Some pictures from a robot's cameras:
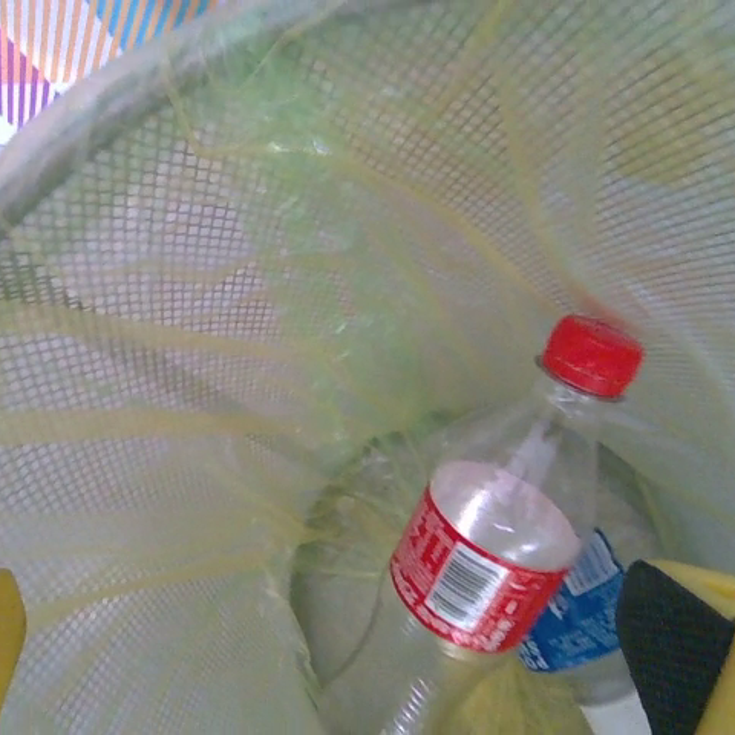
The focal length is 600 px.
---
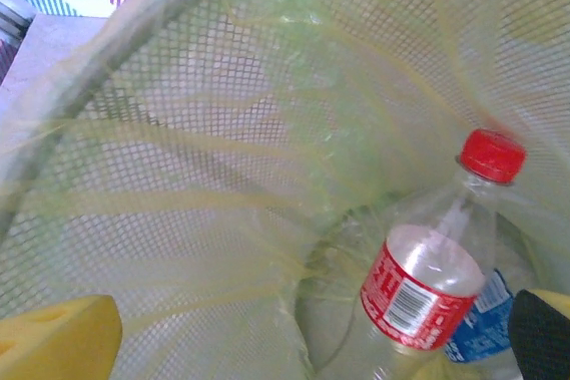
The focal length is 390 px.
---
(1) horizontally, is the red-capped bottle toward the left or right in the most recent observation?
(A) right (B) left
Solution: A
